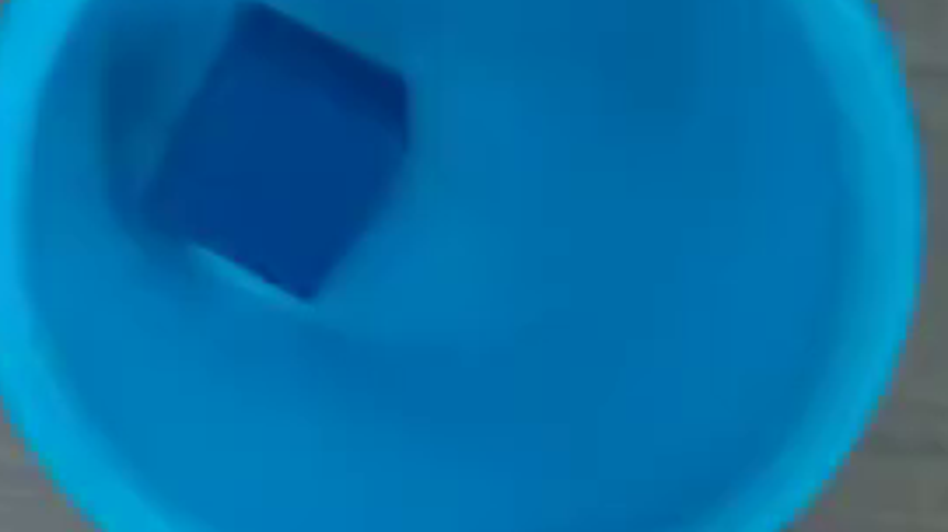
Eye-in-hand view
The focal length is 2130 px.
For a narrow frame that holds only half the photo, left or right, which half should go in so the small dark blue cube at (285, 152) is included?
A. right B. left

B

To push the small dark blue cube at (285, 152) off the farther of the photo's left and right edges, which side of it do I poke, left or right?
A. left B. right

A

